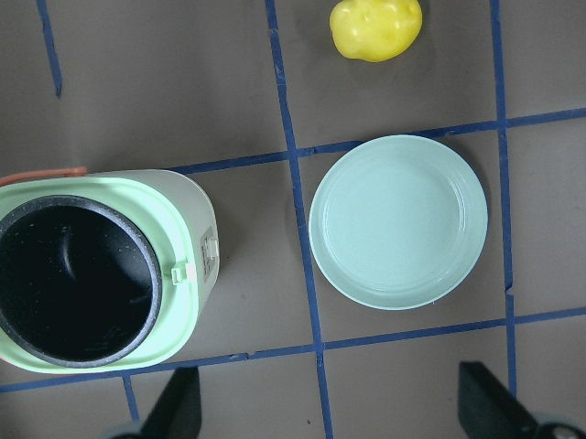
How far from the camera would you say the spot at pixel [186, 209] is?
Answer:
36.1 cm
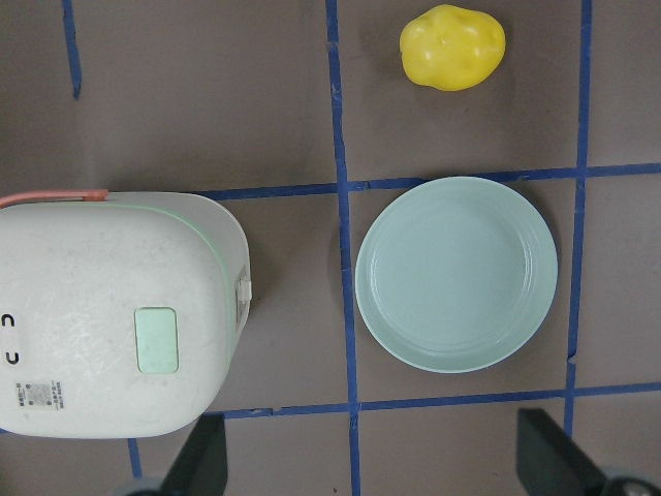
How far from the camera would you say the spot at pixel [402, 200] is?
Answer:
45.9 cm
